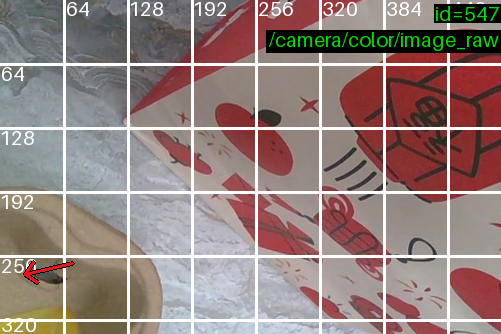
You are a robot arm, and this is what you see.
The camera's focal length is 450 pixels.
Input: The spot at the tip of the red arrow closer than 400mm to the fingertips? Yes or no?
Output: yes
